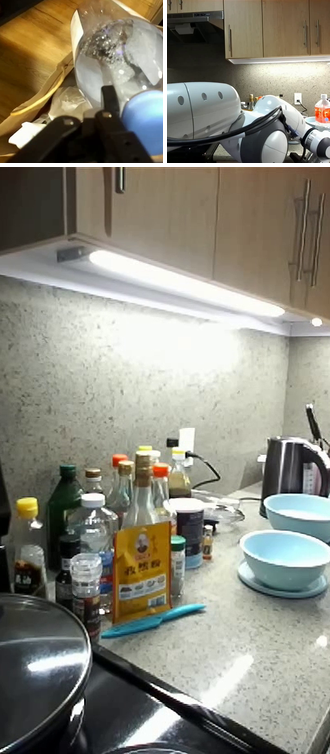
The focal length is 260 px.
When the spot at column 51, row 161 and the spot at column 139, row 72 are compared by distance to the camera, the closer is the spot at column 51, row 161.
Checking the spot at column 43, row 69 against the spot at column 134, row 120, the one with less depth is the spot at column 134, row 120.
distance from the spot at column 51, row 161 to the spot at column 110, row 42 is roughly 0.103 m
